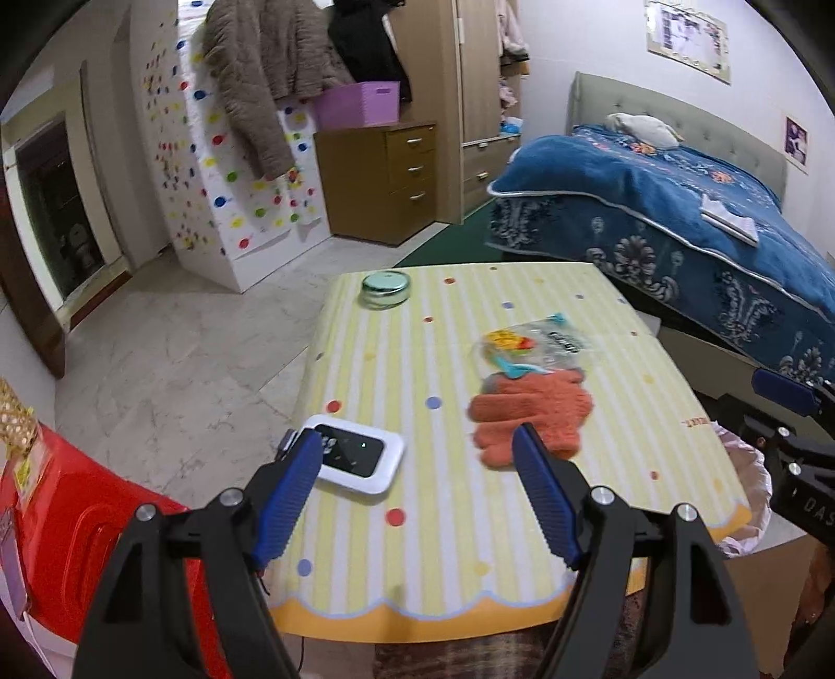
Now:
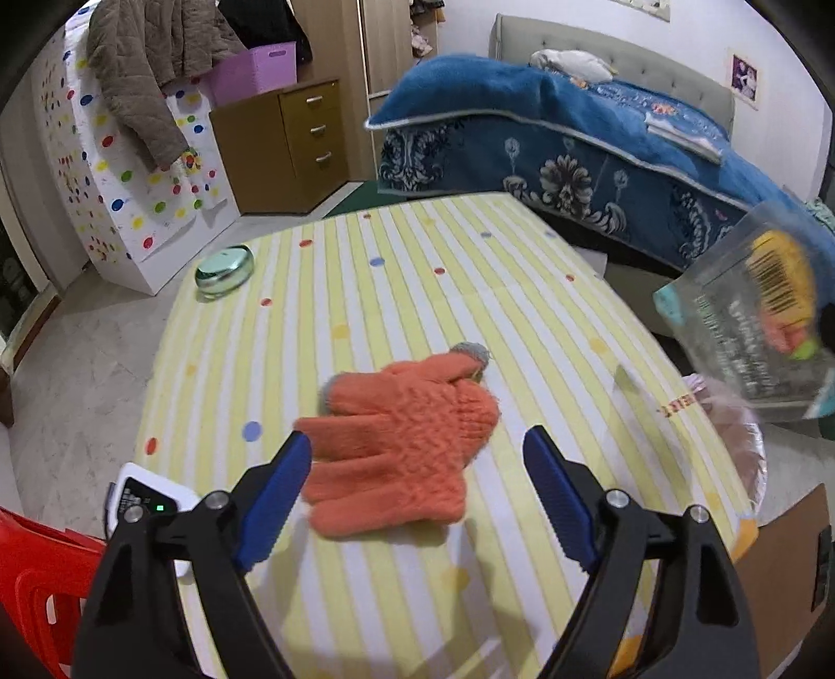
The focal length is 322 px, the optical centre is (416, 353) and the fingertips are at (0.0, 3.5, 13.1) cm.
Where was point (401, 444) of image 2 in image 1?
[548, 410]
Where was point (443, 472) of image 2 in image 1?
[572, 424]
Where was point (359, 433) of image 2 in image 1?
[523, 403]
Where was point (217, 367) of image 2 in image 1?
[395, 358]
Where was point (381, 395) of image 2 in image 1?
[537, 383]
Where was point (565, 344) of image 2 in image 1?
[628, 375]
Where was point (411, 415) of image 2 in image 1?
[554, 395]
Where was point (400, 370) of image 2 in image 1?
[543, 374]
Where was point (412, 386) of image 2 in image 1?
[554, 380]
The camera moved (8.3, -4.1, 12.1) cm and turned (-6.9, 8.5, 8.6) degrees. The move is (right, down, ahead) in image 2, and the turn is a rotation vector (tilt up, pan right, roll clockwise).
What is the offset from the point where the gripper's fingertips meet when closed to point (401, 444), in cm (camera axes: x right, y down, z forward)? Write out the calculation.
Match in image 1: (548, 410)
Lens distortion: too large to triangulate
Depth ≈ 14.7 cm
Right of the camera = (x - centre x) × depth / focal length = (401 - 416) × 14.7 / 322 = -0.7 cm
Down from the camera = (y - centre y) × depth / focal length = (444 - 353) × 14.7 / 322 = 4.2 cm
Offset = (right, down, depth) - fingertips = (-0.7, 4.2, 14.7) - (0.0, 3.5, 13.1) = (-0.7, 0.7, 1.6) cm
Between the fingers? maybe
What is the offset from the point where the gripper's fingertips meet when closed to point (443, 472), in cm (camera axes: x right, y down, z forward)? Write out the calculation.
Match in image 1: (572, 424)
Lens distortion: large, but it has little effect on this depth
With the camera's turn undone = (572, 424) rotated by (6.9, -8.5, -8.6) degrees = (520, 363)
Parallax in y = 363 - 472 = -109 px
Pixels from centre = 363 - 353 = 10 px
Depth = (focal length × move down - pixels from centre × move ahead) / parallax = (322 × (-4.1) - 10 × 12.1) / (-109) = (-1320.2 - 121) / (-109) = -1441.2 / (-109) = 13.2 cm
Right of the camera ≈ 1.2 cm
Down from the camera ≈ 5.1 cm
Offset = (right, down, depth) - fingertips = (1.2, 5.1, 13.2) - (0.0, 3.5, 13.1) = (1.2, 1.6, 0.1) cm
Between the fingers? maybe
